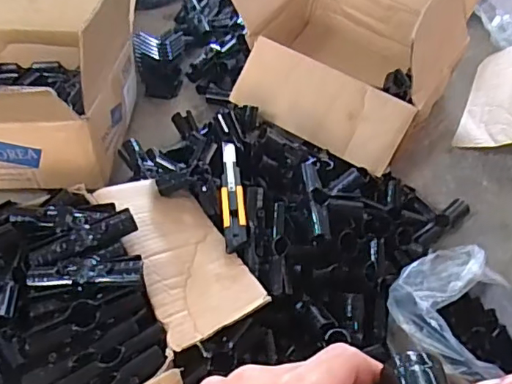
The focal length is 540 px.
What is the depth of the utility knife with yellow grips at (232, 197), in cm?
77.5
